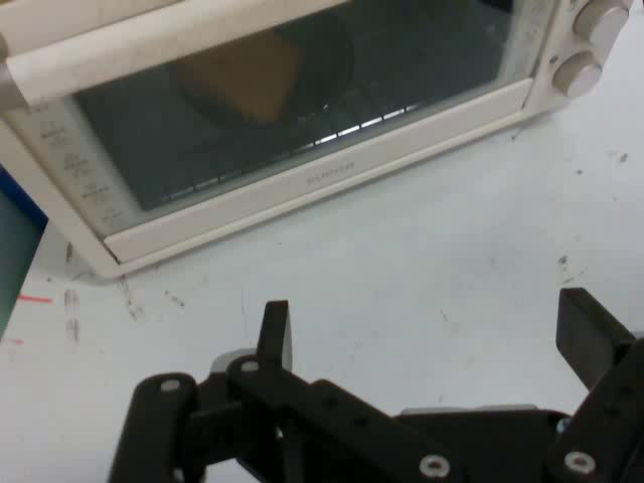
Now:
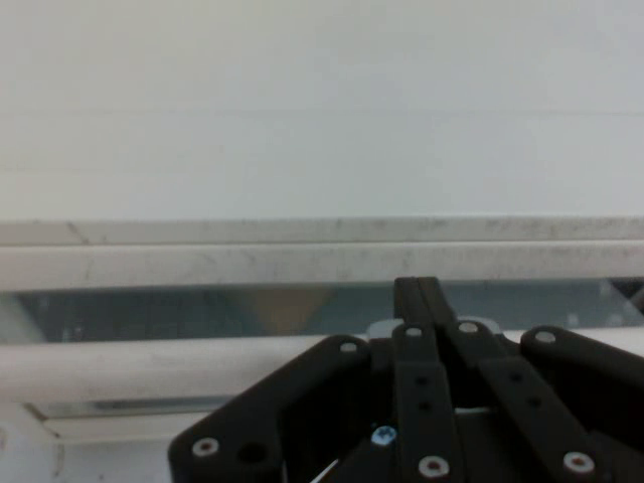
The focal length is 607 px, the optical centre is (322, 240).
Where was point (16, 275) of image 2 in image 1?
[50, 24]
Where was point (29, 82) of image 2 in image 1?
out of view
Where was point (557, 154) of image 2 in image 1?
out of view
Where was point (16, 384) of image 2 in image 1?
[86, 61]
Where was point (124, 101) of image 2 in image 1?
out of view
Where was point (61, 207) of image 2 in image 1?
out of view
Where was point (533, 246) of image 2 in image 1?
out of view
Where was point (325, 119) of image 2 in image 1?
out of view
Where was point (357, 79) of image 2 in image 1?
out of view
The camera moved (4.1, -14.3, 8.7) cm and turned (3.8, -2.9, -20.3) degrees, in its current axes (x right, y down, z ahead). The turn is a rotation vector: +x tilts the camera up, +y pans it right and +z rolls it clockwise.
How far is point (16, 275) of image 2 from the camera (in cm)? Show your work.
Same point in image 1: (50, 24)
Lens distortion: small
Without the rotation = (50, 24) rotated by (-3.8, 2.9, 20.3) degrees = (172, -1)
Shift in y = -1 - 275 = -276 px
Pixels from centre = -1 - 240 = -241 px
Depth = (focal length · move down - pixels from centre · move ahead) / shift = (607 · (-14.3) - (-241) · 8.7) / (-276) = (-8680.1 - (-2096.7)) / (-276) = -6583.4 / (-276) = 23.9 cm
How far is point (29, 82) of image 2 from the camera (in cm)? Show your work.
Same point in image 1: out of view, so can't triangulate
Depth ≈ 25.8 cm
